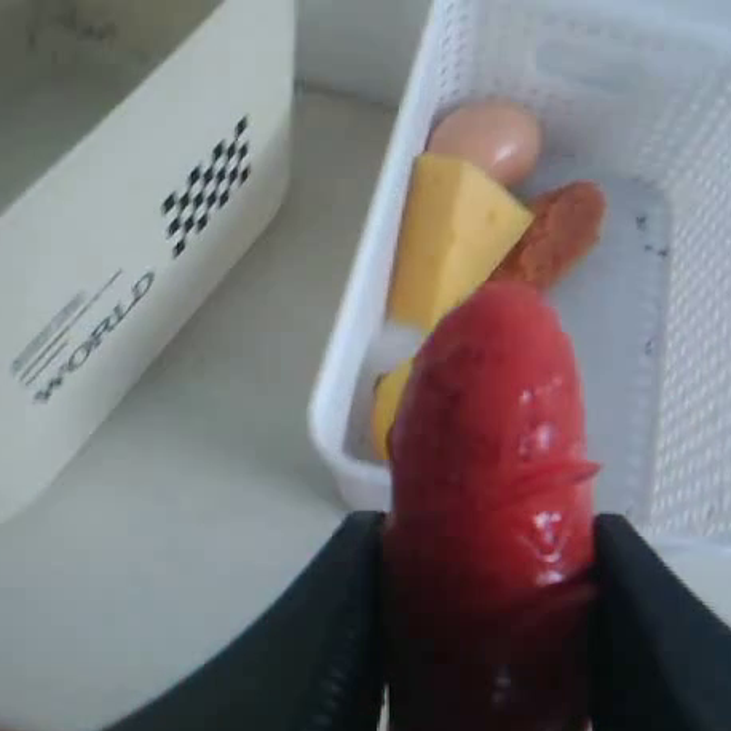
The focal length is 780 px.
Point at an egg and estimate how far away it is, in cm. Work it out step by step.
Location: (493, 134)
Edges: (447, 116), (538, 156)
Span in the image = √((538 − 447)² + (156 − 116)²) = 99 px
Physical span ≈ 4.6 cm
Distance = focal length × physical span ÷ span in the image = 780 × 4.6 ÷ 99 = 36.2 cm
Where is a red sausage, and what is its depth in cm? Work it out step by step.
Location: (487, 538)
Edges: (387, 522), (591, 527)
Span in the image = √((591 − 387)² + (527 − 522)²) = 204 px
Physical span ≈ 2.5 cm
Distance = focal length × physical span ÷ span in the image = 780 × 2.5 ÷ 204 = 9.6 cm
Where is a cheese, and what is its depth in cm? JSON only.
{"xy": [462, 224], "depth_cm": 33.1}
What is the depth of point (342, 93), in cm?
40.4
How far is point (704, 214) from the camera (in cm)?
36.1
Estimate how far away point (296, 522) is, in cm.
31.2
